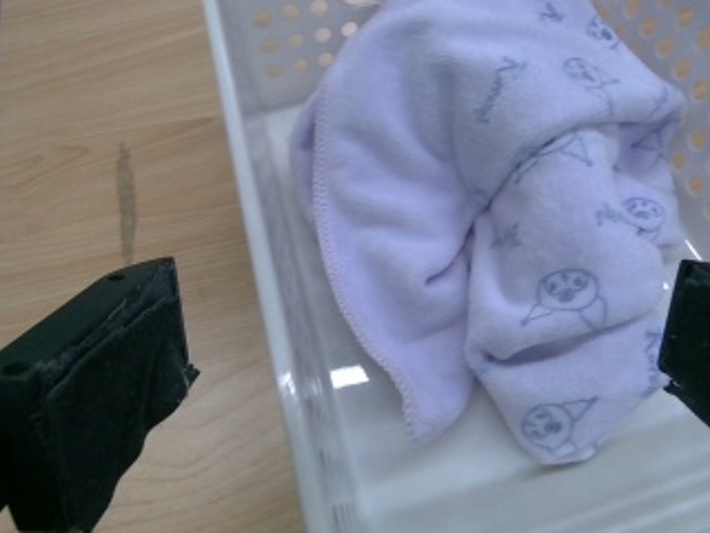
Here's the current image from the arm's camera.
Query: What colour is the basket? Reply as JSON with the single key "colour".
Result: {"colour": "white"}
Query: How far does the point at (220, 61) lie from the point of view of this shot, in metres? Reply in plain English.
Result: The point at (220, 61) appears at a camera distance of 0.186 m.
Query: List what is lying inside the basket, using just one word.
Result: Cloth
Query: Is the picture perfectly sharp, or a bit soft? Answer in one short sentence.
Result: The picture is a bit soft and grainy.
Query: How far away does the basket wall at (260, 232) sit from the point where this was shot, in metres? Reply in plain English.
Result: The distance from the camera to the basket wall at (260, 232) is 0.151 m.
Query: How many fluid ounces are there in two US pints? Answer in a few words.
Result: 32 fluid ounces
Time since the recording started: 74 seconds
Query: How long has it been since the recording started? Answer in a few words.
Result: 74 seconds
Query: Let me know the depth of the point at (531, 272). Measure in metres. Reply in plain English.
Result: The point at (531, 272) sits 0.172 m from the camera.
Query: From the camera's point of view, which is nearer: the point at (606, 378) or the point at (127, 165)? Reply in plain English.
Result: In this photo, of the point at (606, 378) and the point at (127, 165), the one closer to the camera is the point at (606, 378).
